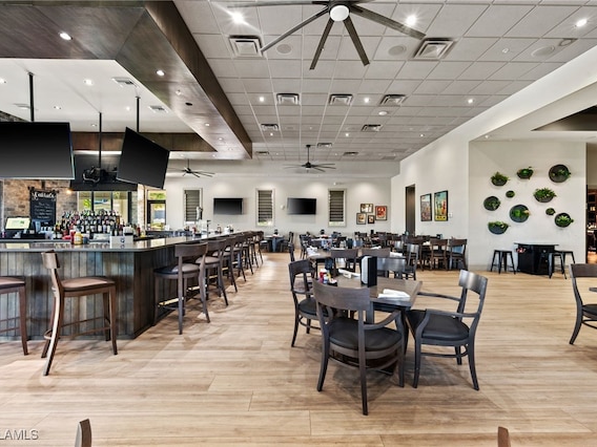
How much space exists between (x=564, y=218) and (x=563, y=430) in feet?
25.3

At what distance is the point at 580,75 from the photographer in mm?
4475

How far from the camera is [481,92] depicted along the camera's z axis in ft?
18.8

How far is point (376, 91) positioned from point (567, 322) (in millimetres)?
4866

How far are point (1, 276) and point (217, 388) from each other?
2.88 m

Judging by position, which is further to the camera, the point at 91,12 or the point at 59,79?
the point at 59,79

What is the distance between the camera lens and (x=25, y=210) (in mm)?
8083

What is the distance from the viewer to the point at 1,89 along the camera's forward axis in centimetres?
575

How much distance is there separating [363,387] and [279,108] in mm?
5930

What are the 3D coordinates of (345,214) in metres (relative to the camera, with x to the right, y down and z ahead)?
(2.24, -0.43, 13.42)

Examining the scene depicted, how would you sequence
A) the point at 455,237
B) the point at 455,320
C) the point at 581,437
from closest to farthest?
the point at 581,437, the point at 455,320, the point at 455,237

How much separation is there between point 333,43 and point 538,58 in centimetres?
341

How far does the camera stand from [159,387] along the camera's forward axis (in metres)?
2.34

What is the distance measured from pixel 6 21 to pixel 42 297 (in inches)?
118

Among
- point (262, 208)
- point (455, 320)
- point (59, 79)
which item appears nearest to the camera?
point (455, 320)

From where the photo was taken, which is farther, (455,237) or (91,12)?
(455,237)

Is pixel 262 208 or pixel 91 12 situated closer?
pixel 91 12

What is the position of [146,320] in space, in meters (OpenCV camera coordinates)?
(-1.92, 1.23, 3.60)

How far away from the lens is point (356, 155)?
1124 cm

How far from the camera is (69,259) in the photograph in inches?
130

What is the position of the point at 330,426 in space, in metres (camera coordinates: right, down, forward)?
(0.22, 1.36, 1.89)

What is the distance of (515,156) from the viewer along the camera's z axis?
7.51 m

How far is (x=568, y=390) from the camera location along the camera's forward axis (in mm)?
2277
